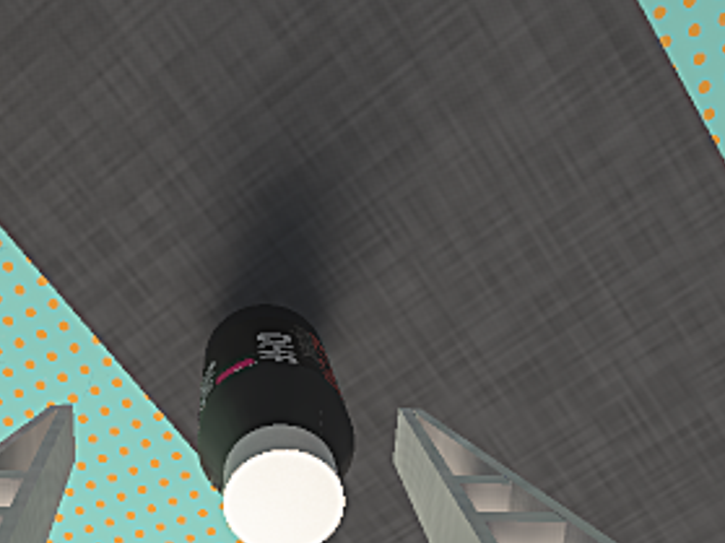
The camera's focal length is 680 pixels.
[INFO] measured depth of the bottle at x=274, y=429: 17.3 centimeters
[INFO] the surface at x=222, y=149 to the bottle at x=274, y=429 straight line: 10.5 centimeters
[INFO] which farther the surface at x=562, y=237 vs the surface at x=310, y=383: the surface at x=562, y=237
